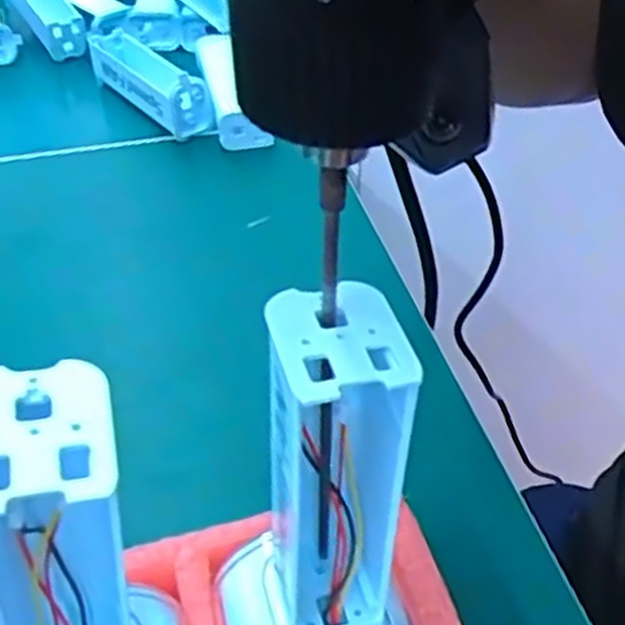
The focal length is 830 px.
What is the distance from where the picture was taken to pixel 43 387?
0.512ft

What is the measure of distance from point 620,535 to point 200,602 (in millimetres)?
213

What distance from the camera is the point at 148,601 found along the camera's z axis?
23.6 centimetres

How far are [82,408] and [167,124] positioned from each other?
404 mm

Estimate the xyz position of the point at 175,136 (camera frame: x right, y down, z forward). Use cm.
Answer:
(-8.5, -11.0, 53.4)

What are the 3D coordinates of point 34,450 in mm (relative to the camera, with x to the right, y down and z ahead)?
(-47, 24, 146)

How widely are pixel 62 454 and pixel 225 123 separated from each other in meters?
0.39

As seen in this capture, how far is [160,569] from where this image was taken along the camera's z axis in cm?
26.2

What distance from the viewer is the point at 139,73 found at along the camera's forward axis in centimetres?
53.6

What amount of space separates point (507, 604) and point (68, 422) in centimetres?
19.1

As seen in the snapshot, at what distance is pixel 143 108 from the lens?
0.55 meters

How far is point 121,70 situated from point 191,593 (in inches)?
15.32

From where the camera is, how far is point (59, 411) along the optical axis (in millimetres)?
152

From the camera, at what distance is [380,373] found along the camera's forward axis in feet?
0.52

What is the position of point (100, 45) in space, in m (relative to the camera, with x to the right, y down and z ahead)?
(-0.138, -0.175, 0.562)

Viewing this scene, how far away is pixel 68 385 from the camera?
15.7cm

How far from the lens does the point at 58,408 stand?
6.01 inches

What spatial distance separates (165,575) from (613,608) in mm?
201
